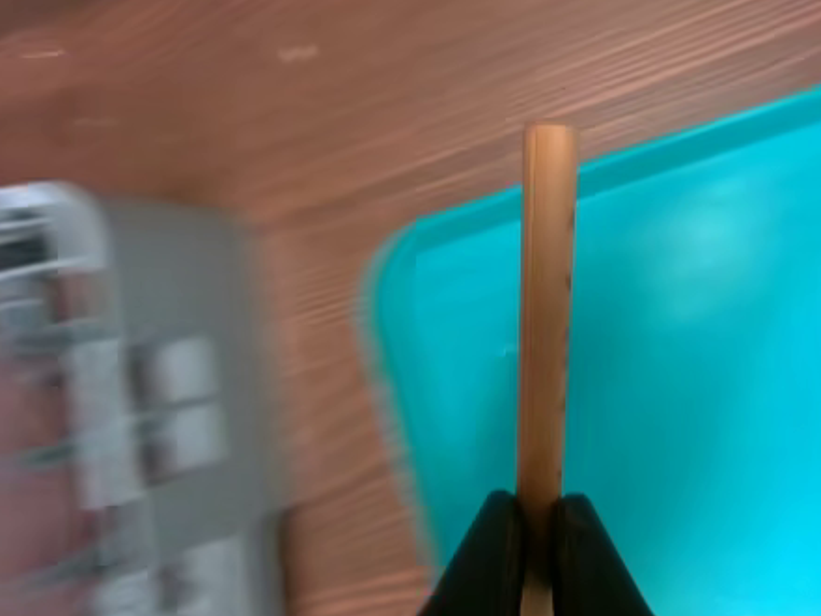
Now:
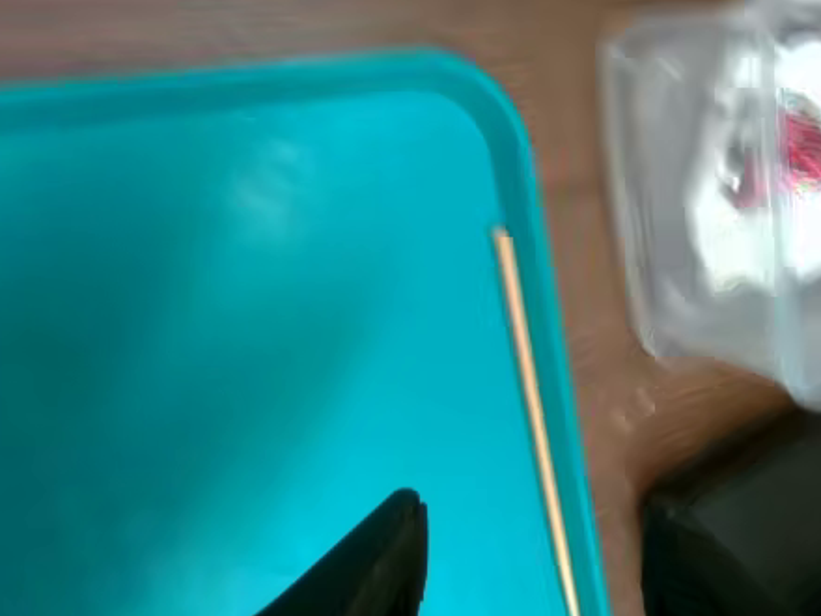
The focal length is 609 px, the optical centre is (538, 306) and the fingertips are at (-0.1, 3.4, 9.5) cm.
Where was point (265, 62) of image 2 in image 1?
[711, 120]
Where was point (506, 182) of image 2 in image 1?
out of view
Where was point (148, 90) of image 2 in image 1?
[626, 158]
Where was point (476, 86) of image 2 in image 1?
out of view
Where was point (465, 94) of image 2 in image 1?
out of view
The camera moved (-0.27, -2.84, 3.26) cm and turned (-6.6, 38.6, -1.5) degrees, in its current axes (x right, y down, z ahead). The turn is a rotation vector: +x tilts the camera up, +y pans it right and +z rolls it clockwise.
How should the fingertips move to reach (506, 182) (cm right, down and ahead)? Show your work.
In image 1: out of view, so can't triangulate
Estimated depth ≈ 29.3 cm
Right of the camera = (x − centre x) × depth / focal length = (506 − 538) × 29.3 / 609 = -1.5 cm
Down from the camera = (y − centre y) × depth / focal length = (182 − 306) × 29.3 / 609 = -6.0 cm
From the fingertips = (right, down, depth) − fingertips = (-1.5, -6.0, 29.3) − (-0.1, 3.4, 9.5) = (-1.4, -9.4, 19.8) cm
Between the fingers? no
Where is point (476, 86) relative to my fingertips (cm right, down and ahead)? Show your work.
In image 1: out of view, so can't triangulate
Estimated depth ≈ 27.3 cm
Right of the camera = (x − centre x) × depth / focal length = (476 − 538) × 27.3 / 609 = -2.8 cm
Down from the camera = (y − centre y) × depth / focal length = (86 − 306) × 27.3 / 609 = -9.9 cm
From the fingertips = (right, down, depth) − fingertips = (-2.8, -9.9, 27.3) − (-0.1, 3.4, 9.5) = (-2.7, -13.3, 17.8) cm
Between the fingers? no
